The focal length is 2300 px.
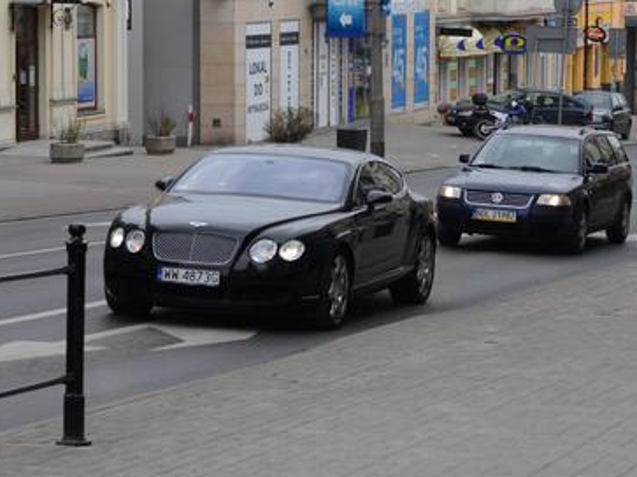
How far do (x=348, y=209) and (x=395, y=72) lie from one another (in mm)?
48828

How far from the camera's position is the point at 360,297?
66.0ft

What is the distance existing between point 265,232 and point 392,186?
2.85 m

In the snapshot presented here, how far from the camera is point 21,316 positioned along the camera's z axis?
17.5 meters

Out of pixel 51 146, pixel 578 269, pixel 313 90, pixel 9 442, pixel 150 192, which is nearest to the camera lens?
pixel 9 442

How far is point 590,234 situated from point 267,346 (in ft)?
39.1

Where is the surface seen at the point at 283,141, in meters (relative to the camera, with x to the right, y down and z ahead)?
(-0.81, -2.24, 52.81)

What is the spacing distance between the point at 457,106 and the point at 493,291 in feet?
138

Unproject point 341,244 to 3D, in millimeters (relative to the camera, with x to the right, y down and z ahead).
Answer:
(184, 50, 18555)

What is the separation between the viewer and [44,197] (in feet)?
116

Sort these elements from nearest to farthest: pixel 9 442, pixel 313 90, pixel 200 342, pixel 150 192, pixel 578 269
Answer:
pixel 9 442 < pixel 200 342 < pixel 578 269 < pixel 150 192 < pixel 313 90

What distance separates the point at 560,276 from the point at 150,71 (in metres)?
32.8

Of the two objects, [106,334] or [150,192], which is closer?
[106,334]

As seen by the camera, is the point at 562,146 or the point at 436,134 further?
the point at 436,134

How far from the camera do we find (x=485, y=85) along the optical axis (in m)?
77.9

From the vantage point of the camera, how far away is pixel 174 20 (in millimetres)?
55685

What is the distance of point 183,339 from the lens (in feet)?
57.2

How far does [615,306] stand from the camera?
19589 mm

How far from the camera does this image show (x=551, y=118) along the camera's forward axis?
6236 centimetres

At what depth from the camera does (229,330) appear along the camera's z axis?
59.8ft

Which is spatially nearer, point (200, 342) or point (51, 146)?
point (200, 342)

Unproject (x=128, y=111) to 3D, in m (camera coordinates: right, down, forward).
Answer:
(-4.53, -3.04, 54.85)

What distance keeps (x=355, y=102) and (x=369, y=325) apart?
4616 cm
